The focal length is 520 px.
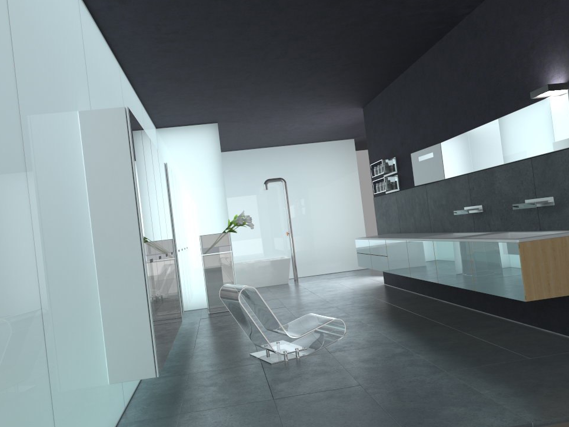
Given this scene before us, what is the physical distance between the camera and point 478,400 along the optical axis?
384cm

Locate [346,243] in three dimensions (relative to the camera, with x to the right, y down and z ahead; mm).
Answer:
(1772, 863, 14988)

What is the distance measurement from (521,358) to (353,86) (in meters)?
5.86

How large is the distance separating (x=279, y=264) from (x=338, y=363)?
8.26m

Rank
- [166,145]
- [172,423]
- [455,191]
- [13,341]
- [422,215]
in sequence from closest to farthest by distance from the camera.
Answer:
[13,341], [172,423], [455,191], [422,215], [166,145]

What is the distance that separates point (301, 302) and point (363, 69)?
4.37 meters

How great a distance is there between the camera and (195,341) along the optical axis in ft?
24.0

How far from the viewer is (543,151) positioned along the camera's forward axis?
17.4 ft

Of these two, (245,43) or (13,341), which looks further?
(245,43)

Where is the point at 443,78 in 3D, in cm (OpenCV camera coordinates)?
(223, -190, 738)

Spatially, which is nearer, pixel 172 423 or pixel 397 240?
pixel 172 423

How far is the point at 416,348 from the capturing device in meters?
5.54

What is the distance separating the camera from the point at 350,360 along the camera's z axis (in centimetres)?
538

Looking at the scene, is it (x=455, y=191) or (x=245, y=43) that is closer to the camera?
(x=245, y=43)

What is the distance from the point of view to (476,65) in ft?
21.2

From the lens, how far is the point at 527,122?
5.52 m

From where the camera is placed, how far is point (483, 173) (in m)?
6.55

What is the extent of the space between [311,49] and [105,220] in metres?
4.09

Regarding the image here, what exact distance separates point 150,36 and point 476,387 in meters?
4.91

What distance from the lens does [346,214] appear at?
15.0 meters

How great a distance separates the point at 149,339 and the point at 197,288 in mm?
6485

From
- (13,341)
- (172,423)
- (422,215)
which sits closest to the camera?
(13,341)

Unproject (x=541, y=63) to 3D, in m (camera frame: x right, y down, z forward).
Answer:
(2.56, -1.49, 5.25)
